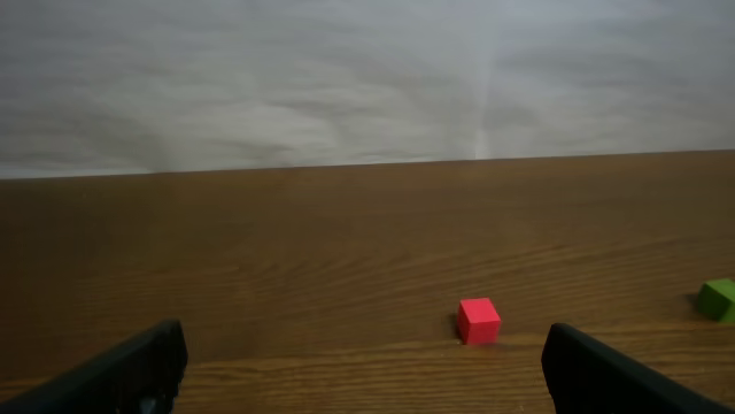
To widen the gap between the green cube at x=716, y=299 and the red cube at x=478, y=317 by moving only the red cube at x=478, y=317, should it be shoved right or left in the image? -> left
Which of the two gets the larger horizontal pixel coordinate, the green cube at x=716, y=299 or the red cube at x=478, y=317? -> the green cube
